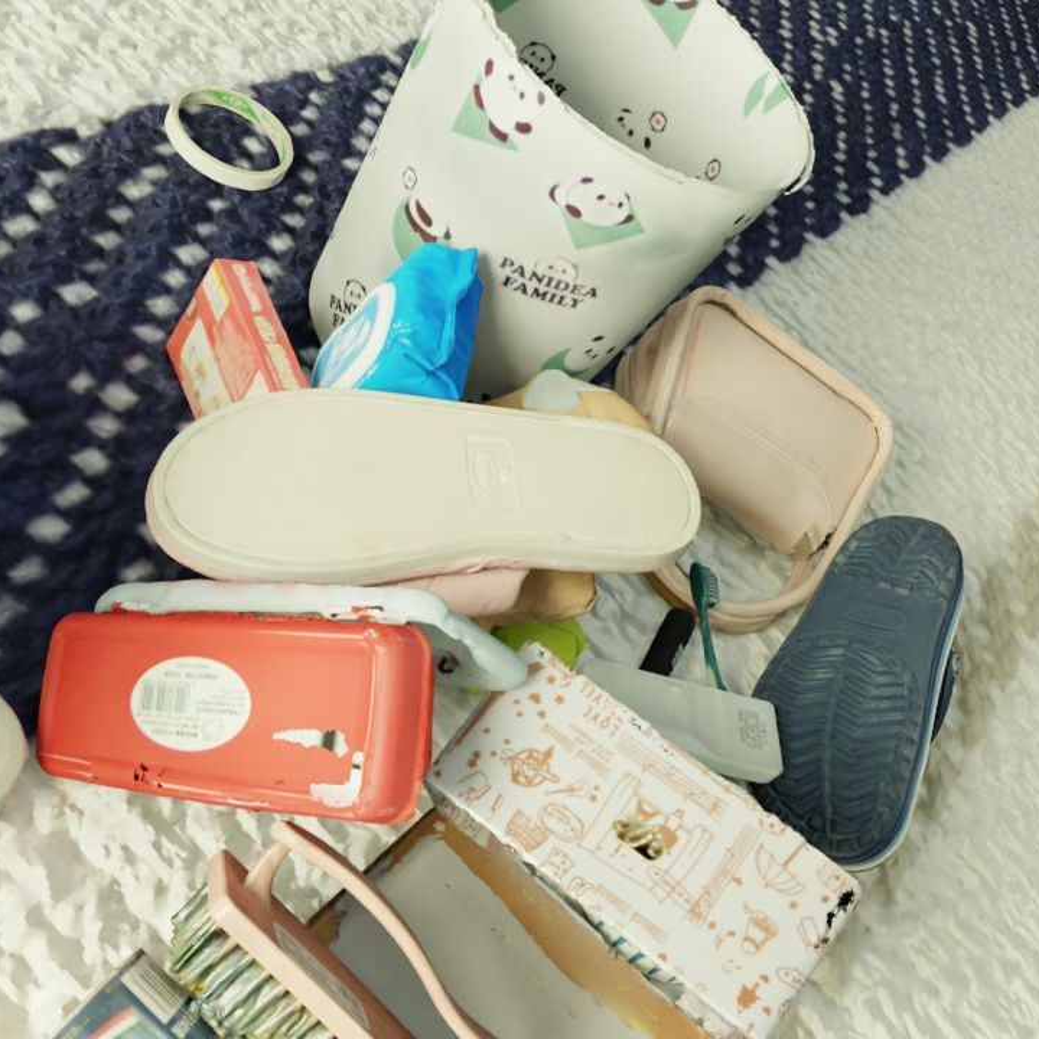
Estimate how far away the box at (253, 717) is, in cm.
55.9
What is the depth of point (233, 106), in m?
0.877
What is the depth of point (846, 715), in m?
0.781
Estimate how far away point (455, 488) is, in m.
0.614
